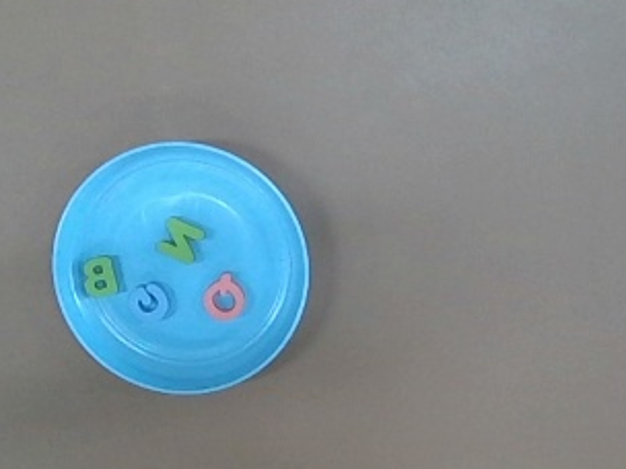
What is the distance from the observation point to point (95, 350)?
24.75 inches

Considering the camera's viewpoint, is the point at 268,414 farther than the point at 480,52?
Yes

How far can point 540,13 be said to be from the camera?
0.595 meters

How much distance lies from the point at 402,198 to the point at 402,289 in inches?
2.84

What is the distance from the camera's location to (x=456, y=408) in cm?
64.4

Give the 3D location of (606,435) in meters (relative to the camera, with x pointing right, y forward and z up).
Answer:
(0.240, 0.639, -0.165)

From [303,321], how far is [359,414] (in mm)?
90

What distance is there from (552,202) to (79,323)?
0.382 metres

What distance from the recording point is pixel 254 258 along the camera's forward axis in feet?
2.063

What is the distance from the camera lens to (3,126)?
634mm

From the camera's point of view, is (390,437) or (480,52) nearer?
(480,52)

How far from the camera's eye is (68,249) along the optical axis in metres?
0.622

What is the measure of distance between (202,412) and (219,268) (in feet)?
0.409

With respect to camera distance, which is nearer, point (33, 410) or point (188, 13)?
point (188, 13)

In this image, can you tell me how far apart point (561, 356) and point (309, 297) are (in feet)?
0.681

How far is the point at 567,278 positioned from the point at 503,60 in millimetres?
176

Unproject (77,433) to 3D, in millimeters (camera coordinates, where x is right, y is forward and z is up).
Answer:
(-199, 668, -168)

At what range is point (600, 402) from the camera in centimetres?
63.6

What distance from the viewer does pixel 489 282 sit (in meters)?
0.627

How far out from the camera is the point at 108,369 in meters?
0.657

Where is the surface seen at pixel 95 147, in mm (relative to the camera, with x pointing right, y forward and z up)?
(-170, 631, 68)
